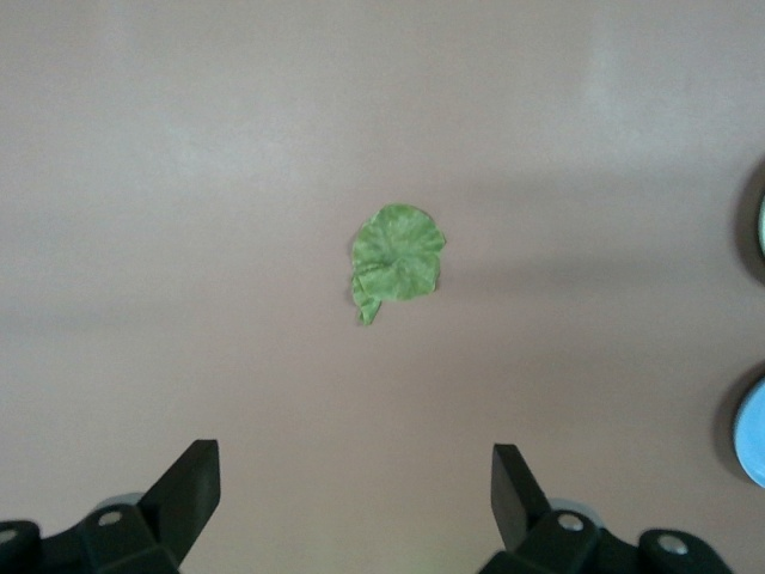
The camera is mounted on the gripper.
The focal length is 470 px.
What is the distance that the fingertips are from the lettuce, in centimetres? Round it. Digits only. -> 39
